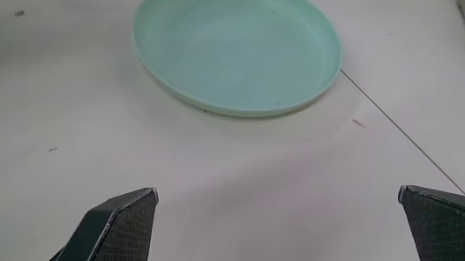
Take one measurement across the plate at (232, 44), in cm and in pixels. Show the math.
Real size ≈ 20.2 cm
Endpoints: (133, 30), (341, 60)
Apparent size = √((341 - 133)² + (60 - 30)²) = 210 px
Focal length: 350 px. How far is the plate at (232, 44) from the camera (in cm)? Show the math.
Distance = focal length × real size / apparent size = 350 × 20.2 / 210 = 33.7 cm
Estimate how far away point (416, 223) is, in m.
0.09
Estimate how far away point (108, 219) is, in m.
0.07
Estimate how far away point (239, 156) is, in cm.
27.7
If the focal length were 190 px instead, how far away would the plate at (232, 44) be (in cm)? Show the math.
Distance = focal length × real size / apparent size = 190 × 20.2 / 210 = 18.3 cm
